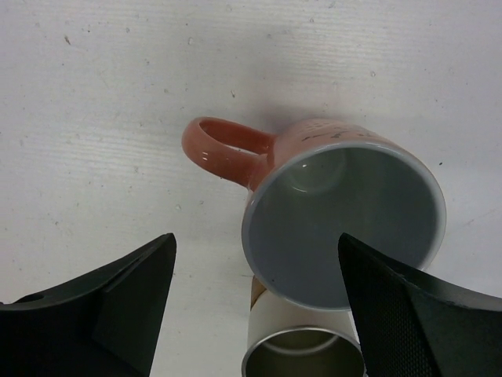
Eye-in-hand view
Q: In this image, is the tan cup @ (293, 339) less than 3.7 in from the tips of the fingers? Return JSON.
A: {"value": false}
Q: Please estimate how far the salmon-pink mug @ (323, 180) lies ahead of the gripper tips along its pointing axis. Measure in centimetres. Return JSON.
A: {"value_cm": 7}
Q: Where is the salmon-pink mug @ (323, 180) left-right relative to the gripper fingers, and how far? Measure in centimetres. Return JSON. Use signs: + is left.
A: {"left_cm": -5}
